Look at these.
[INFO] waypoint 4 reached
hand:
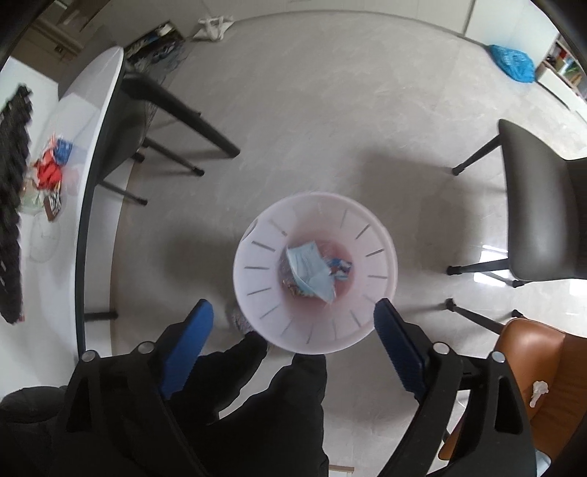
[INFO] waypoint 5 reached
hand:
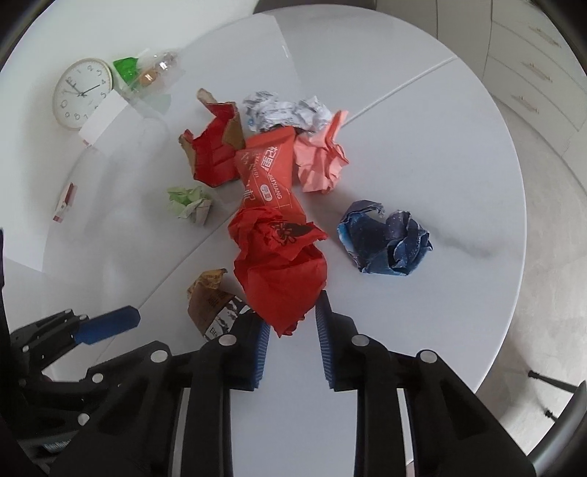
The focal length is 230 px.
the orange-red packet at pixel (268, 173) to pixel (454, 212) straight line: 13.5 centimeters
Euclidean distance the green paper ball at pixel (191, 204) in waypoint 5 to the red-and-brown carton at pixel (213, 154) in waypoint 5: 4.7 centimeters
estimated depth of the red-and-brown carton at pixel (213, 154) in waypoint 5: 17.8 centimeters
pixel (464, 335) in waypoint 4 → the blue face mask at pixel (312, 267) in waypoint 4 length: 81.2 centimeters
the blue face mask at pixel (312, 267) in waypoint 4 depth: 43.6 centimeters
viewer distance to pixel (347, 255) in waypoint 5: 14.8 centimeters
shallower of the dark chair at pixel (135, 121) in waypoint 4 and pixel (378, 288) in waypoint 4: Pixel (378, 288) in waypoint 4
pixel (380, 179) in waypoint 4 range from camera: 83.2 centimeters
